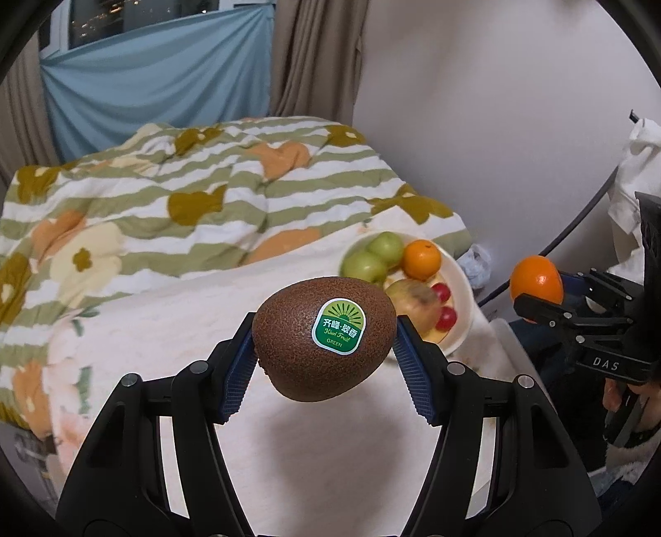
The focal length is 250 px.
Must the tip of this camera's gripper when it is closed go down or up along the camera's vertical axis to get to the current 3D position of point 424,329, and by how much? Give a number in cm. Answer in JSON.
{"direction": "down", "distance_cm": 4.7}

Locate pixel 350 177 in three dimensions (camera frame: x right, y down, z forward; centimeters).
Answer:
(7.2, -25.0, 81.8)

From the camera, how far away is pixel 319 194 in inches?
29.84

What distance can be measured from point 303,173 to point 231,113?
79.4 cm

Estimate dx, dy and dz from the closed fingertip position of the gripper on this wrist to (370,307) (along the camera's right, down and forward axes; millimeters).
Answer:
(16, -14, -37)

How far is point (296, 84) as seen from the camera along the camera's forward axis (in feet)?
3.564

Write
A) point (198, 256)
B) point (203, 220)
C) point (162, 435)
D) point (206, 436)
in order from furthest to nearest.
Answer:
point (203, 220)
point (198, 256)
point (162, 435)
point (206, 436)

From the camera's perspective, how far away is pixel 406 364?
0.302 feet

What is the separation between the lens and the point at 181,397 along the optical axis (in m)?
0.055

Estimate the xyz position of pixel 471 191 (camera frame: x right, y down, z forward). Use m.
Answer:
(0.497, -0.213, 0.773)

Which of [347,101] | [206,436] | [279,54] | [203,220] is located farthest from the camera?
[347,101]

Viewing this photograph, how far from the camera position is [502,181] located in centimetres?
64.4

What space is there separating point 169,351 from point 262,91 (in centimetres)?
141.2

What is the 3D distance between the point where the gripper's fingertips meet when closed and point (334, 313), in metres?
0.046

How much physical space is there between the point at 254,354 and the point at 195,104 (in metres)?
1.442

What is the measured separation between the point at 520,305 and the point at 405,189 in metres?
0.647

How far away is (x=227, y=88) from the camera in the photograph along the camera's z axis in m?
1.083

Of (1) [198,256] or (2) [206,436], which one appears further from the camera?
(1) [198,256]

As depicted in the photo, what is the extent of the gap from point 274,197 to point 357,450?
0.675 m

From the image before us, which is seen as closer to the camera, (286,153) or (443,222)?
(443,222)

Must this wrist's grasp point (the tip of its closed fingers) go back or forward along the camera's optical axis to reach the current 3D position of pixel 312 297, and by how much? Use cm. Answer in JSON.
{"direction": "back", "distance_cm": 4.0}

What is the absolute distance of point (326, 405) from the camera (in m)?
0.236

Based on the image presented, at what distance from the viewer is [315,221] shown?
2.057 feet

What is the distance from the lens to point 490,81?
540mm

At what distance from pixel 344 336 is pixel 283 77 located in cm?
136.4

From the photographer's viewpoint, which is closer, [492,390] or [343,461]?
[492,390]

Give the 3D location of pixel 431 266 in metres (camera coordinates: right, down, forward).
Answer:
(0.139, 0.019, 0.327)
